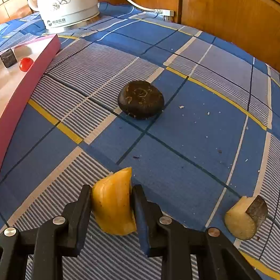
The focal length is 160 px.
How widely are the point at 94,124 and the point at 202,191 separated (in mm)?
121

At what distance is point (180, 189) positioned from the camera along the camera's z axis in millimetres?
132

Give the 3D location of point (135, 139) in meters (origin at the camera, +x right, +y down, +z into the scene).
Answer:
(-0.004, -0.001, 0.155)

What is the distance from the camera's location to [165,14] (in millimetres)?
317

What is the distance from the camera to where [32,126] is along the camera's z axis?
153mm

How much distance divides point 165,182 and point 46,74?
0.22m

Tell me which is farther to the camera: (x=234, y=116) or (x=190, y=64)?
(x=190, y=64)

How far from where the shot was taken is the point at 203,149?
0.15m

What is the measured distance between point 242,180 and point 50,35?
0.35 metres

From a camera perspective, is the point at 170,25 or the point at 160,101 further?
the point at 170,25

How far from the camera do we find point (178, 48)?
0.25 m

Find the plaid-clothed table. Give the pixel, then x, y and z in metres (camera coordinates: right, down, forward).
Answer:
[195,130], at (0.058, -0.010, 0.165)

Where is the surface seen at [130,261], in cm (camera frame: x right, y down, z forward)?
(-0.3, 9.0, 9.9)

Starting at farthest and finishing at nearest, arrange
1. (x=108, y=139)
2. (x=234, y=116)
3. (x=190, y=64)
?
(x=190, y=64)
(x=234, y=116)
(x=108, y=139)

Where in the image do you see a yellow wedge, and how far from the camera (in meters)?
(114, 203), 0.099 meters

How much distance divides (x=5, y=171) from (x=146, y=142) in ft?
0.48

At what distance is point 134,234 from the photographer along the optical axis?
0.11m

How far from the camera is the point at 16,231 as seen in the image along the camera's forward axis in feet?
0.18

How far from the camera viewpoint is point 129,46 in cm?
24.1
